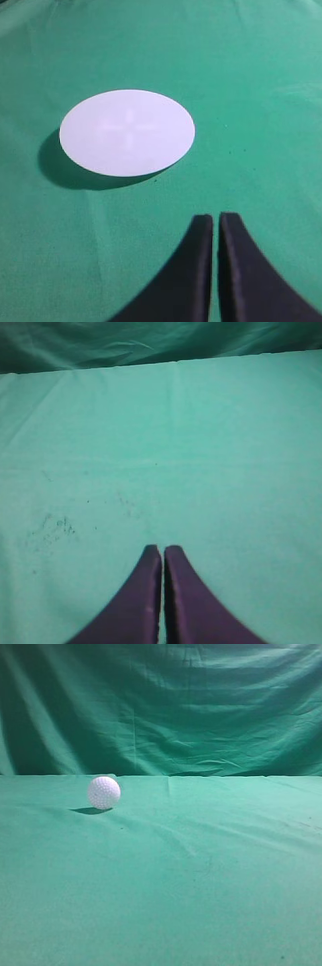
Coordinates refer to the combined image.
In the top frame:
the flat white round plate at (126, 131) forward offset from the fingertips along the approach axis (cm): 22.4
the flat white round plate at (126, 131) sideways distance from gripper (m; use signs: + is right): -0.079
